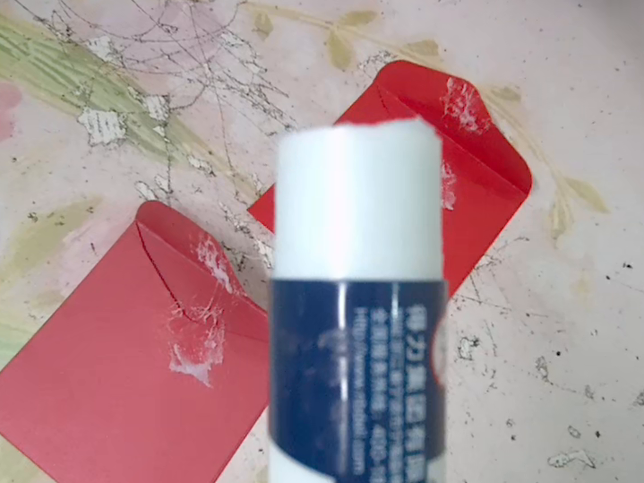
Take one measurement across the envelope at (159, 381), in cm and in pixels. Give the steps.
Real size ≈ 10.7 cm
Edges: (66, 301), (237, 447)
Apparent size = √((237 - 66)² + (447 - 301)²) = 225 px
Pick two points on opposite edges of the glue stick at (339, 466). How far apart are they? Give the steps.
Real size ≈ 2.2 cm
Edges: (270, 466), (444, 468)
Apparent size = √((444 - 270)² + (468 - 466)²) = 174 px
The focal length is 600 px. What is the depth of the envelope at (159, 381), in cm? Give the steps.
Depth = focal length × real size / apparent size = 600 × 10.7 / 225 = 28.5 cm
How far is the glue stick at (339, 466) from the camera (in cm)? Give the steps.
Depth = focal length × real size / apparent size = 600 × 2.2 / 174 = 7.6 cm
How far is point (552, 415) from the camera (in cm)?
28.9
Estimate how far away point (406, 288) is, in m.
0.074
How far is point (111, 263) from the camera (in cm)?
30.2
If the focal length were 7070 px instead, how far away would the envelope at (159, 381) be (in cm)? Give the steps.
Depth = focal length × real size / apparent size = 7070 × 10.7 / 225 = 336.2 cm
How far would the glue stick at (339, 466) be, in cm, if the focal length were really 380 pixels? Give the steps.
Depth = focal length × real size / apparent size = 380 × 2.2 / 174 = 4.8 cm
